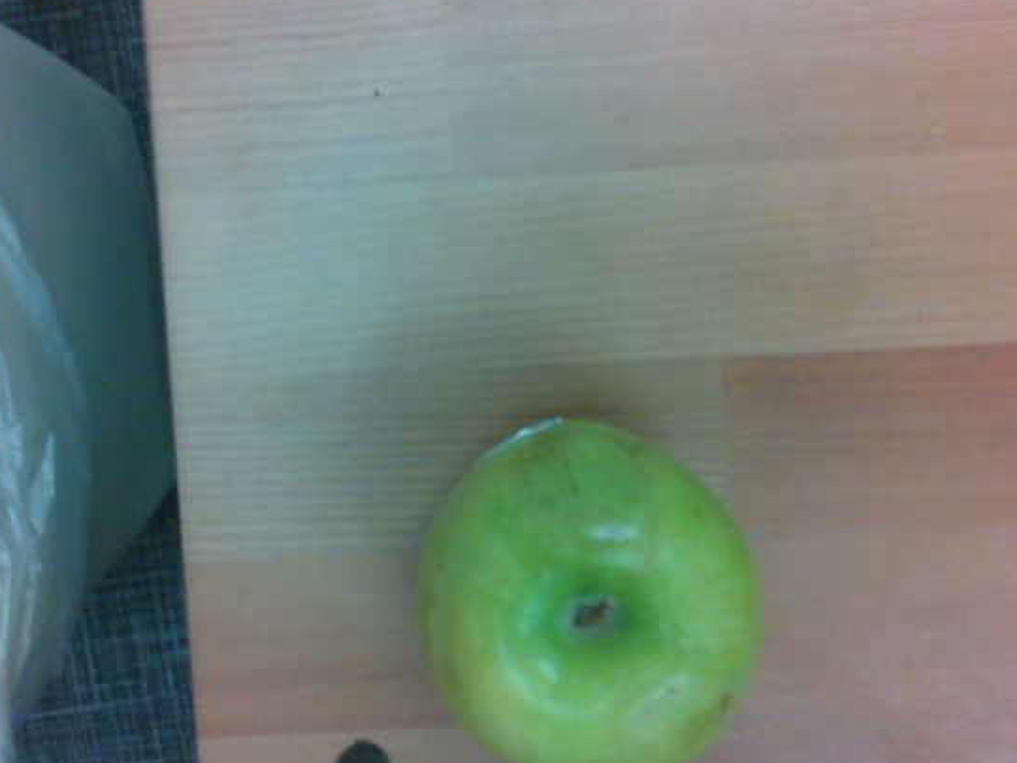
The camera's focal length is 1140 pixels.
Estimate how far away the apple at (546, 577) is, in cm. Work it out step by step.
Real size: about 6.6 cm
Opposite edges: (446, 502), (731, 716)
Apparent size = sqrt((731 - 446)^2 + (716 - 502)^2) = 356 px
Depth = focal length * real size / apparent size = 1140 * 6.6 / 356 = 21.1 cm
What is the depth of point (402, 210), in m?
0.26
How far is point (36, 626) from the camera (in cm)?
38.2
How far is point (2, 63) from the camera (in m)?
0.45
